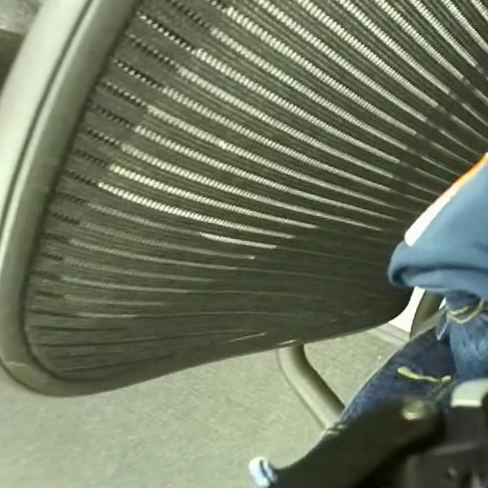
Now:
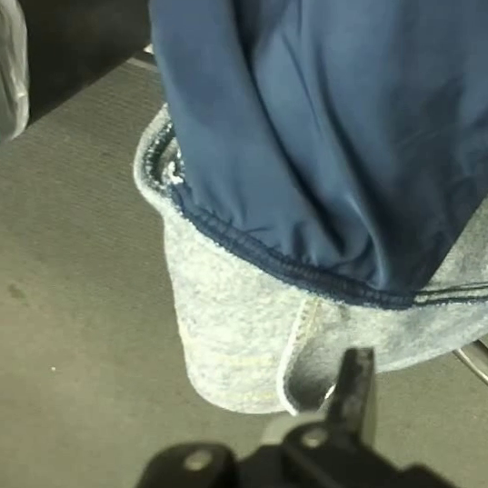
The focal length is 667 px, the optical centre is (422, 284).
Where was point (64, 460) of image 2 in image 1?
out of view
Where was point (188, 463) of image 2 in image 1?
on the gripper
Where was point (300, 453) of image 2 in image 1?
on the gripper
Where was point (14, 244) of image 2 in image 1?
out of view
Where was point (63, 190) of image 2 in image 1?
out of view
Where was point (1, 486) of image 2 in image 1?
out of view
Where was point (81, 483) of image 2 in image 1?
out of view
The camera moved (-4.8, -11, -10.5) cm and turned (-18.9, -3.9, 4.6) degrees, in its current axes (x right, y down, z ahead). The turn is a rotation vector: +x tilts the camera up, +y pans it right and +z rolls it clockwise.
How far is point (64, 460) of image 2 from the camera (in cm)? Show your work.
Match in image 1: out of view, so can't triangulate
Depth: about 219.6 cm
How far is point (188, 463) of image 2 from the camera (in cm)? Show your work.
Match in image 1: it moves with the camera, so can't triangulate
Depth: about 10.6 cm
